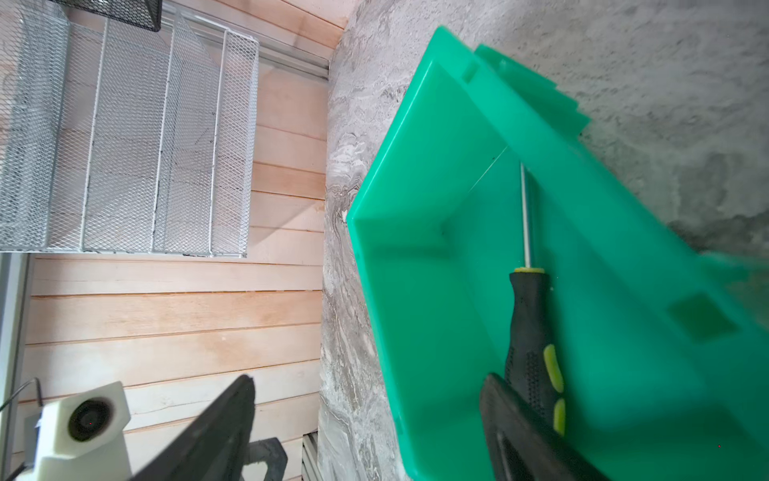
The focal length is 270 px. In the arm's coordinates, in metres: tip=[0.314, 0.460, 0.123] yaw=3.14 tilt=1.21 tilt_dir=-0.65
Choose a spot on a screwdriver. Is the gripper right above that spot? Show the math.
Screwdriver: pixel (528, 329)
Where the gripper would land: (540, 361)
Error right in the image ≈ -0.005 m
Error up in the image ≈ 0.014 m
Image right, in the arm's axes = (cos(yaw), sin(yaw)) = (cos(3.14), sin(3.14)) = (-1.000, 0.002)
Image up, in the arm's axes = (-sin(yaw), cos(yaw)) = (-0.002, -1.000)
Move = error right × image right + error up × image up = -0.005 × (-1.000, 0.002) + 0.014 × (-0.002, -1.000) = (0.005, -0.014) m
Goal = tip + move = (0.314, 0.460) + (0.005, -0.014) = (0.319, 0.446) m
Distance to move = √(0.005² + (-0.014)²) = 0.015 m
Lined up (within 0.02 m)? 0.015 < 0.02, so yes
